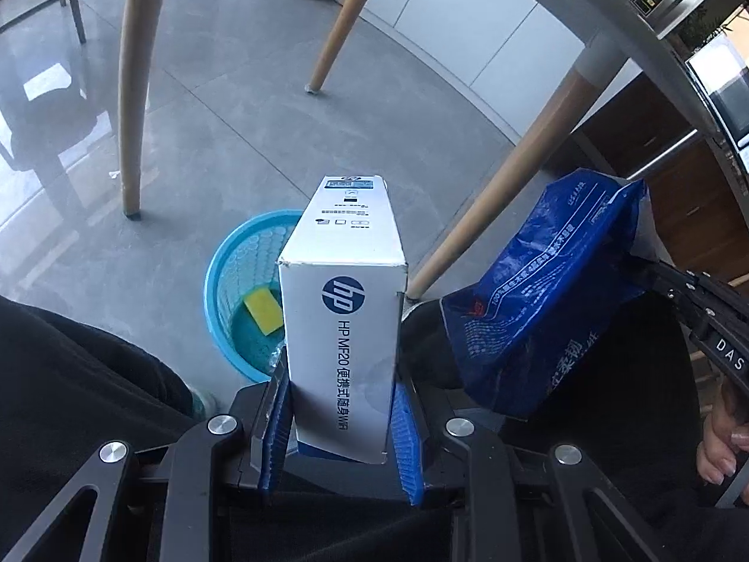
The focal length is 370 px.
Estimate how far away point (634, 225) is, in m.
0.147
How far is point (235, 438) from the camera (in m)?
0.075
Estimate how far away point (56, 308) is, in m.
0.577
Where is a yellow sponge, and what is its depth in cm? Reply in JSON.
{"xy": [261, 310], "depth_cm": 70.3}
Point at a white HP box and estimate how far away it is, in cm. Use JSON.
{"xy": [343, 317], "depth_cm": 9.1}
